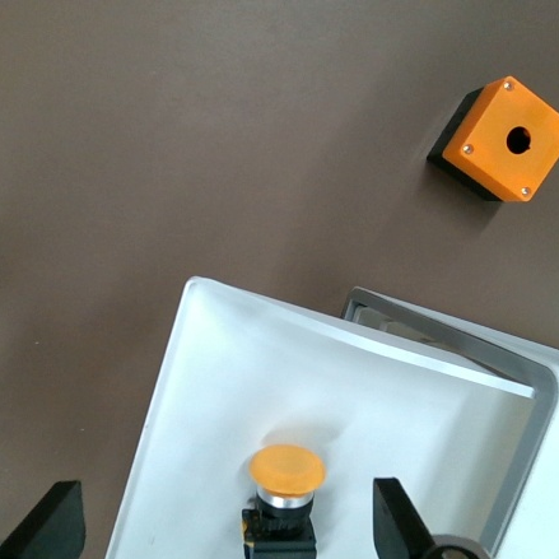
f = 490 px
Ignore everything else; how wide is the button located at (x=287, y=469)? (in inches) 1.5 in.
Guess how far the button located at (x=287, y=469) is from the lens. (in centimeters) 25.0 cm.
